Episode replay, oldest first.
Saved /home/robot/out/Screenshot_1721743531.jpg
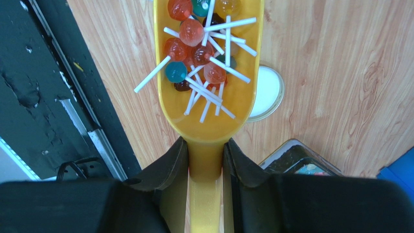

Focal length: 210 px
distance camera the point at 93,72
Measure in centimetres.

27 cm

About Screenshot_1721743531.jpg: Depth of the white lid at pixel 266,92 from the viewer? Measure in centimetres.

29 cm

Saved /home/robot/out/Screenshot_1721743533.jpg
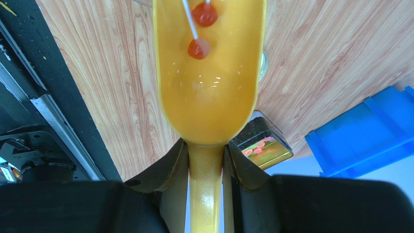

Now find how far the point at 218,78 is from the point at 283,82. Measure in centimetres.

24 cm

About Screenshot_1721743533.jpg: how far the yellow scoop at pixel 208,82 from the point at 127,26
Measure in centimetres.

12 cm

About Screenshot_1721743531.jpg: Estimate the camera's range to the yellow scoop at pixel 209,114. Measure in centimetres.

13 cm

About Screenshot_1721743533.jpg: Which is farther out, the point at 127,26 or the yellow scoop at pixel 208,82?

The point at 127,26

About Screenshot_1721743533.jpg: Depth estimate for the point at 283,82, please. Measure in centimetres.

33 cm

